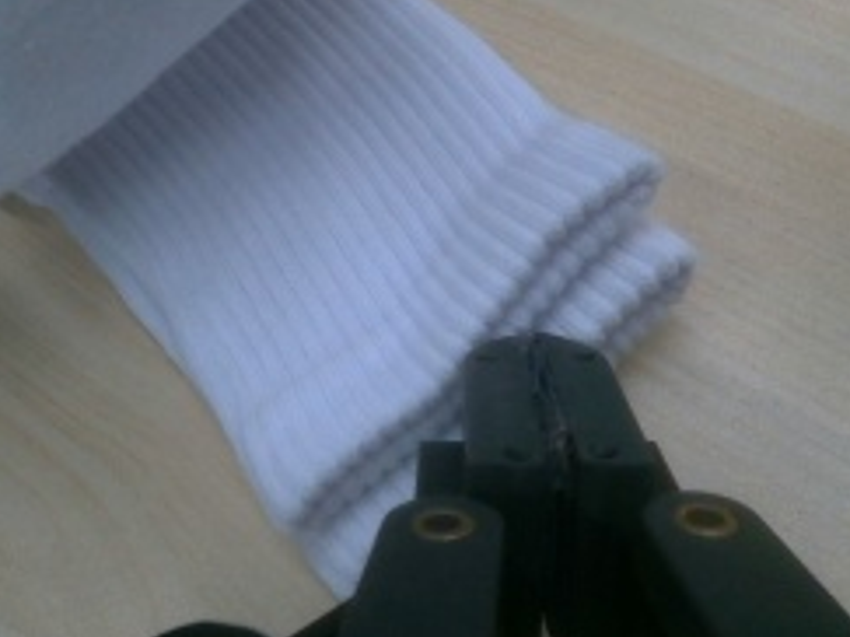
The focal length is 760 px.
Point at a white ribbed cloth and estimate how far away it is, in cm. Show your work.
Position in the image: (341, 208)
Edges: (196, 380), (539, 98)
Span in pixels = sqrt((539 - 196)^2 + (380 - 98)^2) = 444 px
Real span ≈ 6.9 cm
Depth = focal length * real span / span in pixels = 760 * 6.9 / 444 = 11.8 cm
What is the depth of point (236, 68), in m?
0.13
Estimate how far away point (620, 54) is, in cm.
13.3
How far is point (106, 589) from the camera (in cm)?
12.0
